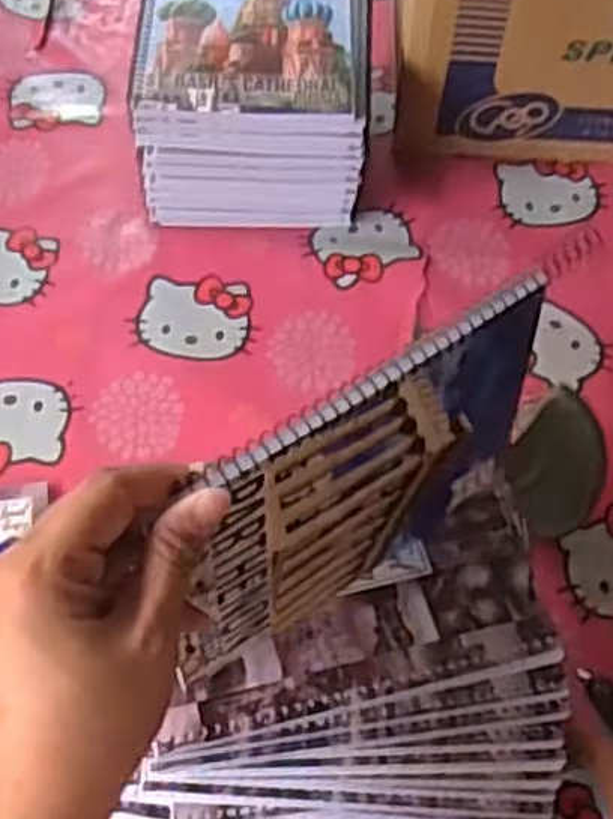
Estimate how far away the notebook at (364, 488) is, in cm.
43.5
